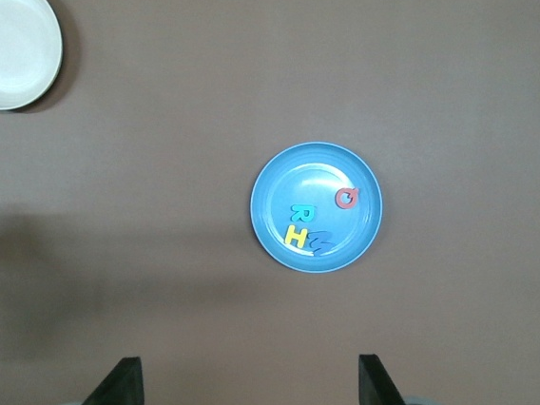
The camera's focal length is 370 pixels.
**Hey, how wide's the blue plate at 317,194?
Options: 78 cm | 49 cm | 31 cm | 20 cm**
20 cm

